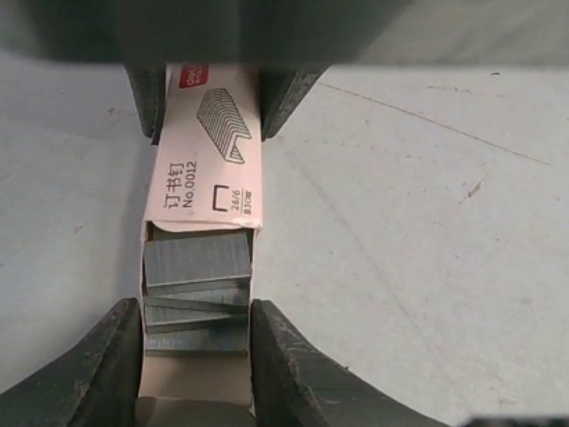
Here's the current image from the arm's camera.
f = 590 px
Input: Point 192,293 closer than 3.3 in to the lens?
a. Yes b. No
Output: b
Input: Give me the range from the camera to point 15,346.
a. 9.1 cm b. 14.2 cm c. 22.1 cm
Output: b
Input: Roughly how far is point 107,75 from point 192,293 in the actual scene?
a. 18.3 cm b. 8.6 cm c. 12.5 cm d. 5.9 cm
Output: b
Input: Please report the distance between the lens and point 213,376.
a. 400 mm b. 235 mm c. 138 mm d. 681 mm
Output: c
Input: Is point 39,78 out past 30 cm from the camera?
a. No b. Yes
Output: a
